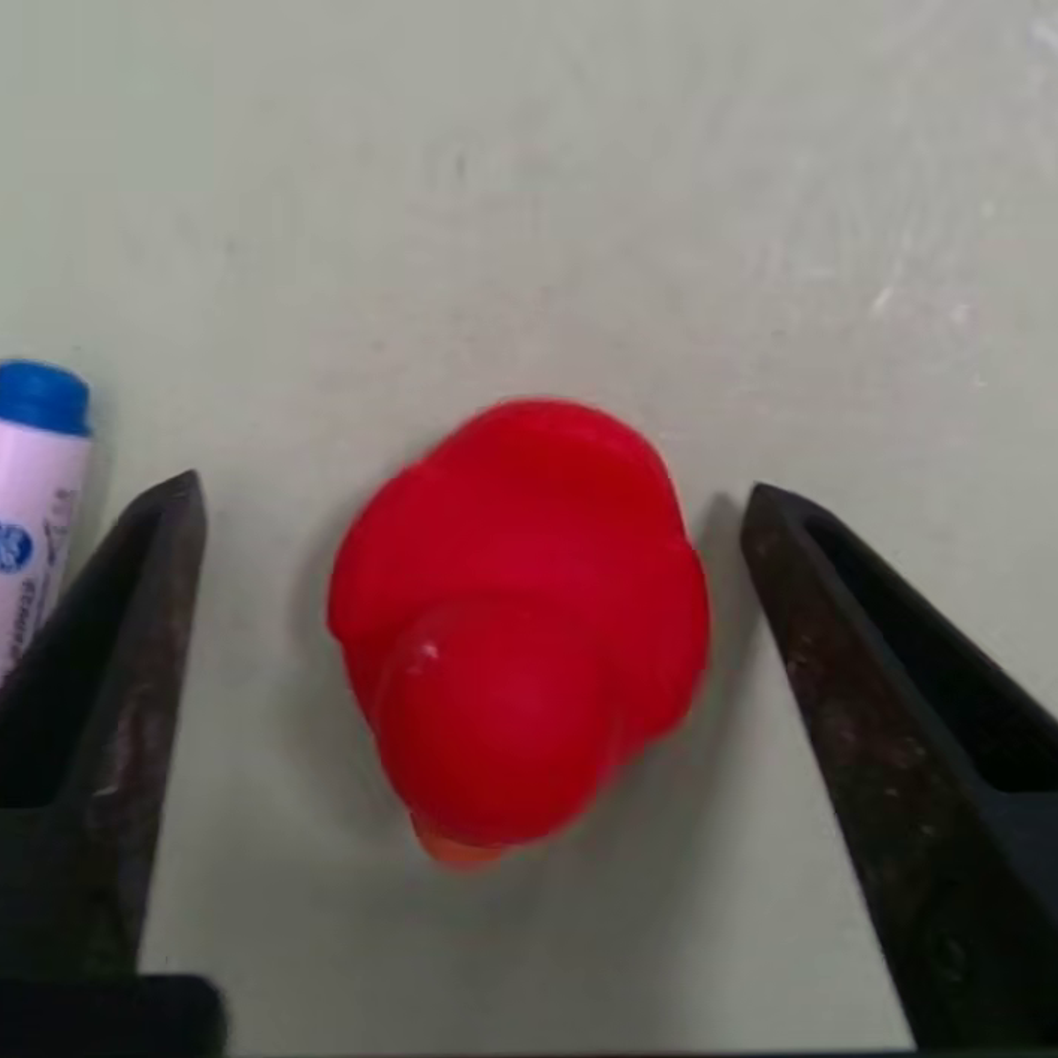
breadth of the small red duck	4.3 cm
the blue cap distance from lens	12.3 cm
